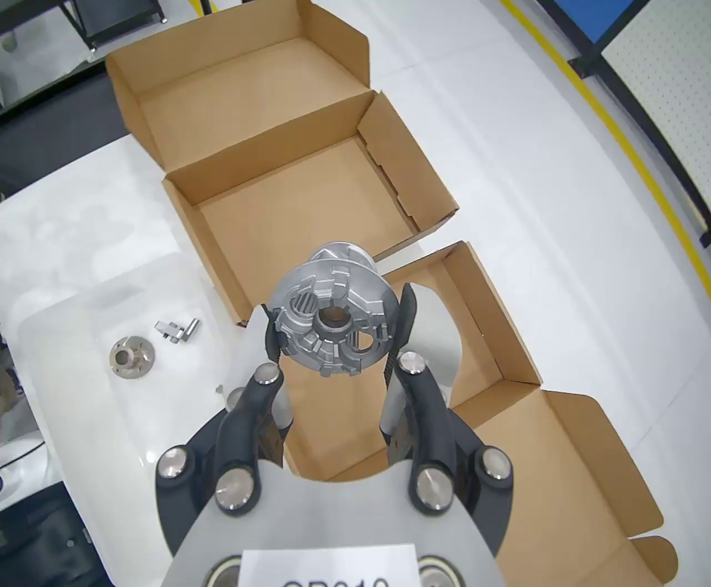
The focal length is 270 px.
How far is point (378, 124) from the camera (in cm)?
39.0
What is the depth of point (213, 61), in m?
0.422
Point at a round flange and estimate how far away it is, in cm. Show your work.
Pixel: (131, 357)
Edges: (131, 336), (131, 378)
Apparent size = 378 - 336 = 42 px
Physical size ≈ 5.3 cm
Distance from the camera = focal length × physical size / apparent size = 270 × 5.3 / 42 = 34.1 cm
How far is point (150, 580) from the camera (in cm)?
30.4
